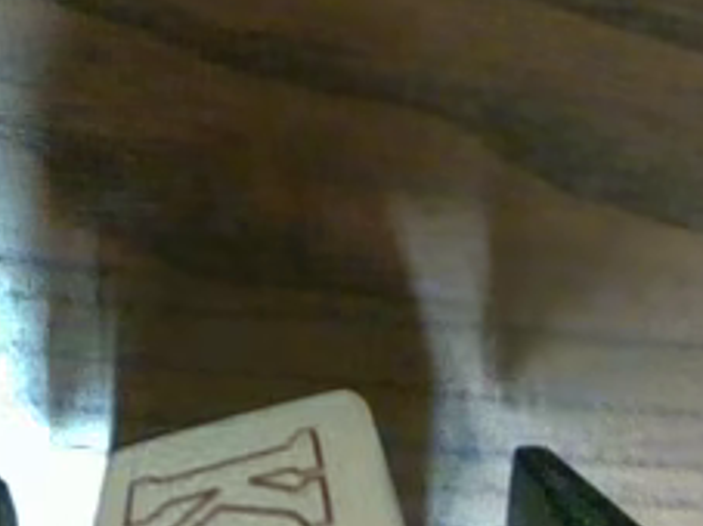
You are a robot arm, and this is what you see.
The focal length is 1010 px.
Distance of the surface at (289,505) from the lens?
[A] 9.1 cm
[B] 4.2 cm
[A] 9.1 cm
distance camera the surface at (354,360)
[A] 102.4 cm
[B] 10.8 cm
[C] 22.9 cm
[D] 48.4 cm
[B] 10.8 cm
I need the actual distance from the surface at (404,344) to the surface at (354,360), not the on-screen one.
0.5 cm
Say the depth of the surface at (521,357).
[A] 16.3 cm
[B] 11.0 cm
[B] 11.0 cm
How far does the surface at (459,78) lie from the point of view of this shot?
[A] 44.0 cm
[B] 20.8 cm
[C] 9.9 cm
[C] 9.9 cm
